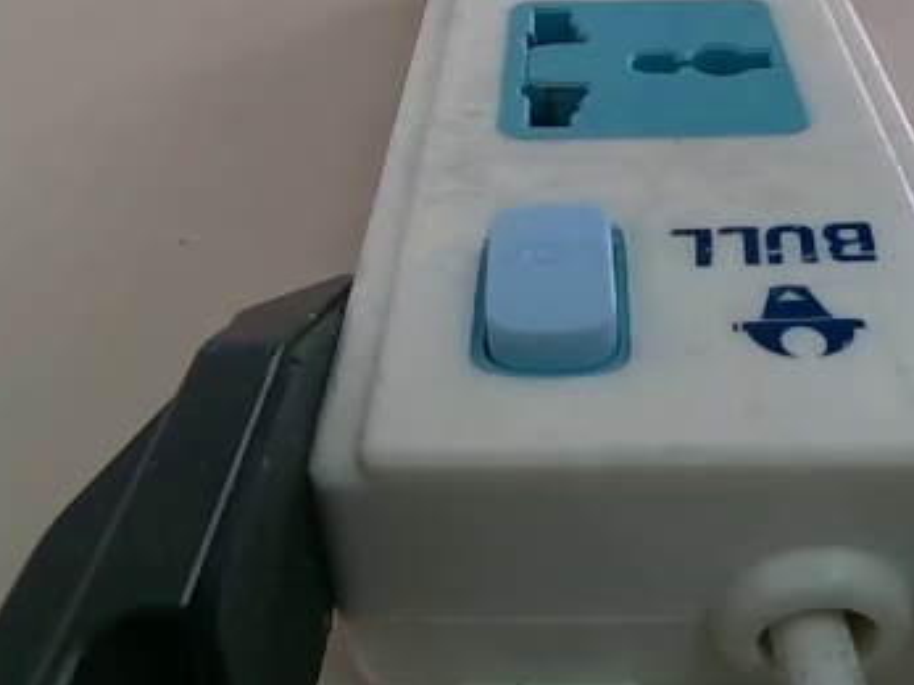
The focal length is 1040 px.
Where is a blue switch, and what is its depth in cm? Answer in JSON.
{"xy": [549, 262], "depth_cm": 8.8}
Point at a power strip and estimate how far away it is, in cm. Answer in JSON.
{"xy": [678, 388], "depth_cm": 8.0}
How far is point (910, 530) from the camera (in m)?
0.08
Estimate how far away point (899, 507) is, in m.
0.08
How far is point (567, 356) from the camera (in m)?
0.08
